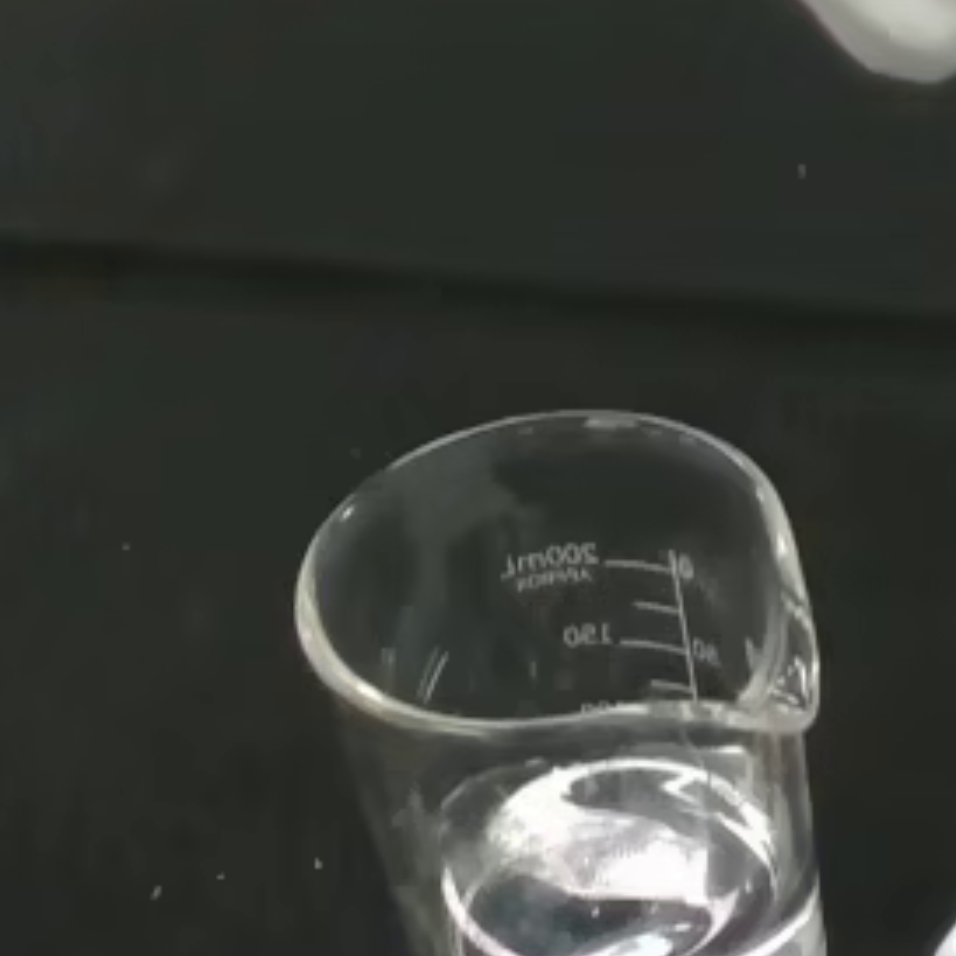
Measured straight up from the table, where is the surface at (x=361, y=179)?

around 0.0 centimetres

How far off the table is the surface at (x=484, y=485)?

around 9.0 centimetres

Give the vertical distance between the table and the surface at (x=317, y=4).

around 0.0 centimetres

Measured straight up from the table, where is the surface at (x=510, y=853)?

around 7.0 centimetres

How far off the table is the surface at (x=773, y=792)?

around 6.7 centimetres

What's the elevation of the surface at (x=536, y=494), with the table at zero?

around 8.7 centimetres

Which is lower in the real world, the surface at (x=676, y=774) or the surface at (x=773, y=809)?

the surface at (x=773, y=809)

